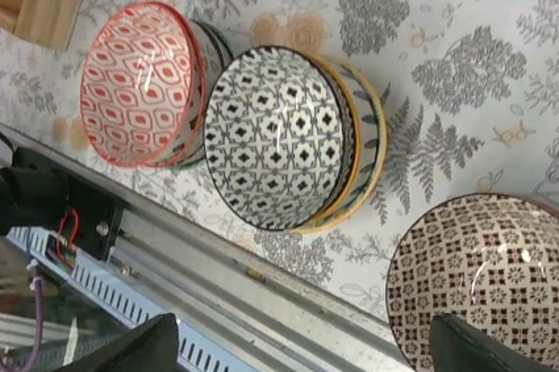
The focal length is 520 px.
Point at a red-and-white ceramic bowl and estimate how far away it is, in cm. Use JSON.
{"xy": [141, 65], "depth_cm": 41.3}
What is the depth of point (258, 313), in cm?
44.5
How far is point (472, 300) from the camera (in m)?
0.268
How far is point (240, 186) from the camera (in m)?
0.365
